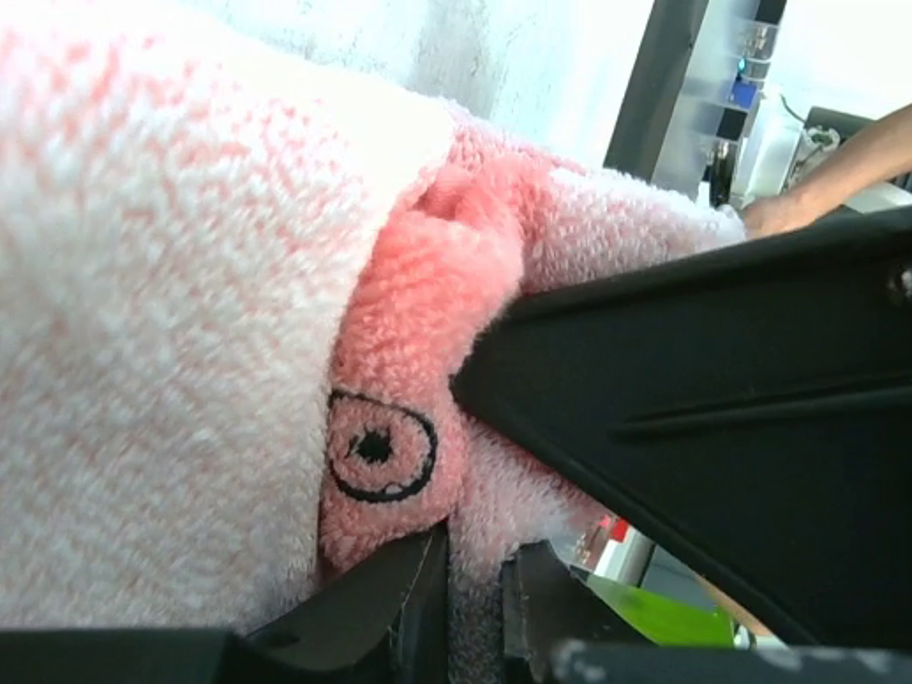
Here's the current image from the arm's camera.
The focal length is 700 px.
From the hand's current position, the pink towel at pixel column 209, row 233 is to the left.
